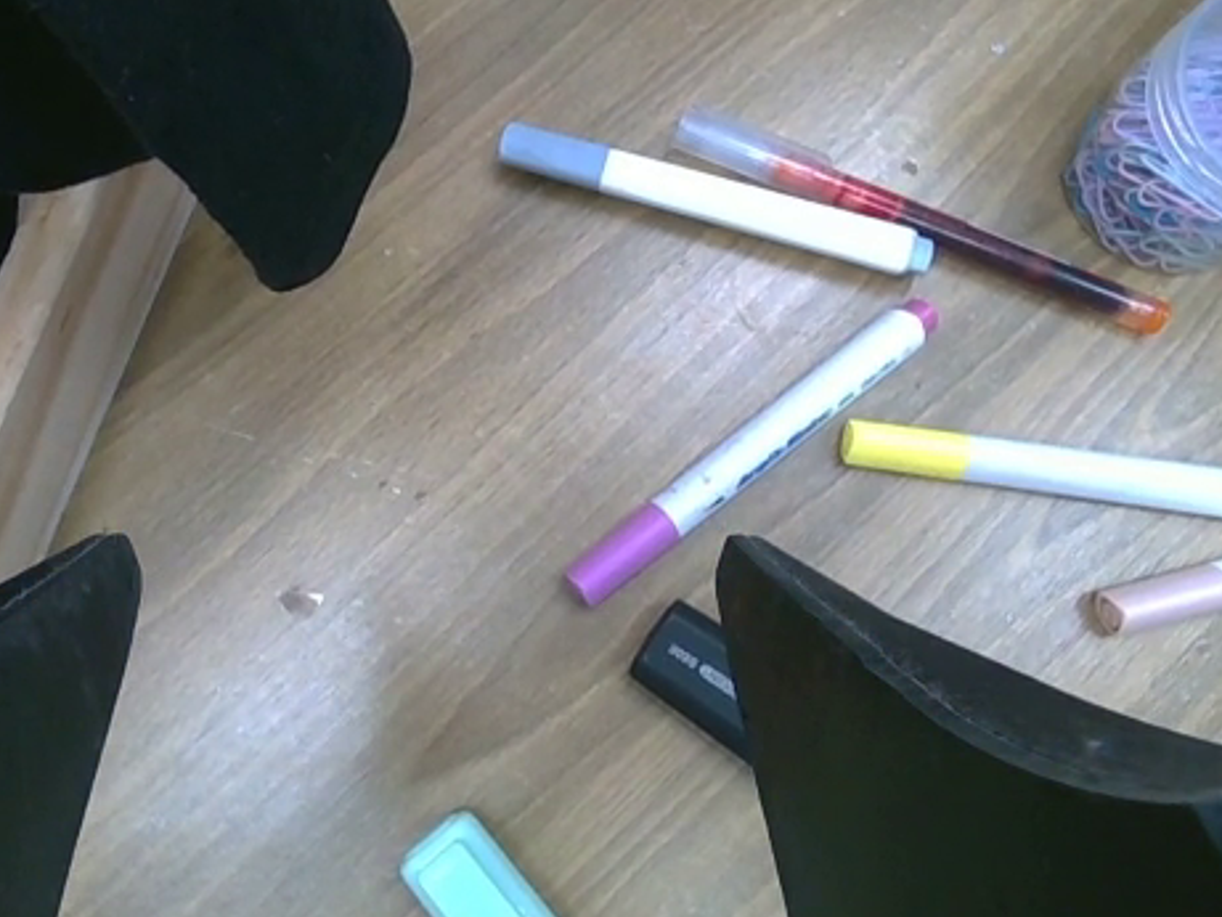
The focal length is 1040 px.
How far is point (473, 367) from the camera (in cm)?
29.3
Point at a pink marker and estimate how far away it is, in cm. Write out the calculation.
Location: (894, 337)
Edge pixels: (577, 590), (931, 307)
Size in pixels = sqrt((931 - 577)^2 + (590 - 307)^2) = 453 px
Actual size ≈ 12.2 cm
Distance from the camera = focal length * actual size / size in pixels = 1040 * 12.2 / 453 = 28.0 cm
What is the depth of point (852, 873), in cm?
10.0
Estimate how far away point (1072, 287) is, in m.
0.28
